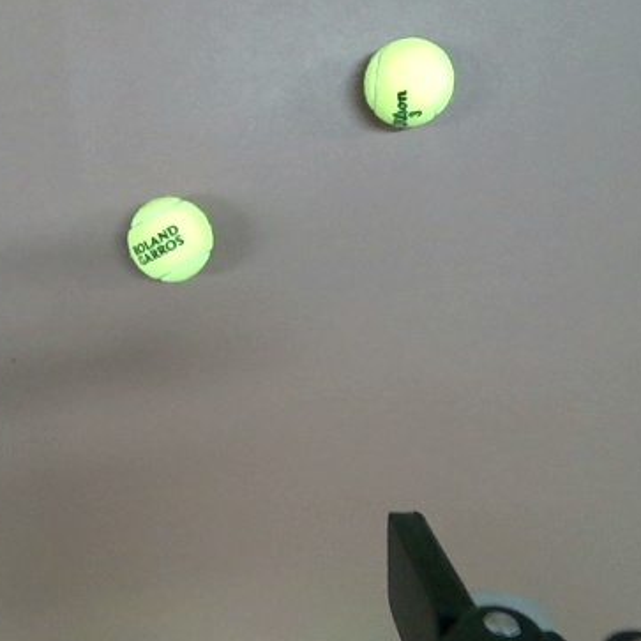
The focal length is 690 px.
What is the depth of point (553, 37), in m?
0.557
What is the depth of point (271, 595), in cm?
66.5
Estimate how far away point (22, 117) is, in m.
0.569
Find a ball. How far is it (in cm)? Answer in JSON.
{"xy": [410, 75], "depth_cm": 50.8}
